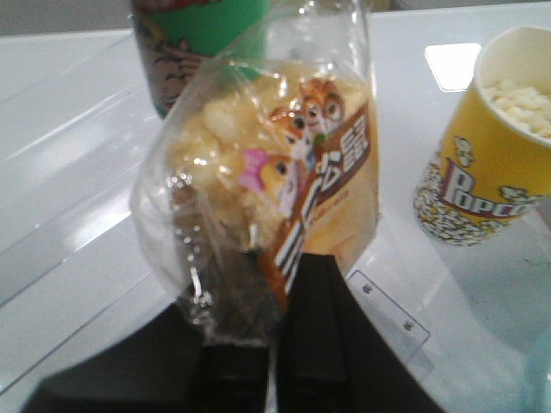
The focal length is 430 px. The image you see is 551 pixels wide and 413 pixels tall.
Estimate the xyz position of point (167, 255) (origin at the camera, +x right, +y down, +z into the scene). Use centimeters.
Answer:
(-2.4, 1.1, 9.5)

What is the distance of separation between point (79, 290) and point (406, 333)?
0.955ft

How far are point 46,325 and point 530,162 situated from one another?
39.5 cm

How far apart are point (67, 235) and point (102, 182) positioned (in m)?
0.06

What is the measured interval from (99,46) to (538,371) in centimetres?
58.9

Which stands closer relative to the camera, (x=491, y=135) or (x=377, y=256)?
(x=491, y=135)

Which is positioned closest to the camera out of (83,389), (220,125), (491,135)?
(83,389)

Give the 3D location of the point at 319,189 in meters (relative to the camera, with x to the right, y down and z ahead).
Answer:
(0.013, -0.005, 0.124)

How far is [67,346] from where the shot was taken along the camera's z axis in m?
0.36

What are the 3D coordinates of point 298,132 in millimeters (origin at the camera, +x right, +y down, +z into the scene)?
(6, -19, 112)

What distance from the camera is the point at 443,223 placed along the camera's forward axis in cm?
40.4

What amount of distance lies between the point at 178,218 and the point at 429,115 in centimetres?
47.5

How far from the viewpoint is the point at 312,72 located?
0.12 meters

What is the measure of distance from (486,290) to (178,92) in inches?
13.31

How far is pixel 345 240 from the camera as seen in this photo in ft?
0.50

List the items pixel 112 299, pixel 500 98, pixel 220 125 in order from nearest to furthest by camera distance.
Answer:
pixel 220 125 → pixel 500 98 → pixel 112 299

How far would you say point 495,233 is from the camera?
0.40 meters

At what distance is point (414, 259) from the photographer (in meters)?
0.42

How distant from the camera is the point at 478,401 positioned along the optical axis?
35.7 cm

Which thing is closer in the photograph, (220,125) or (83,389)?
(83,389)

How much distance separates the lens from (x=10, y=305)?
1.230 feet

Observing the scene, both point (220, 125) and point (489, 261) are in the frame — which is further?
point (489, 261)

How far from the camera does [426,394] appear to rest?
7.1 cm
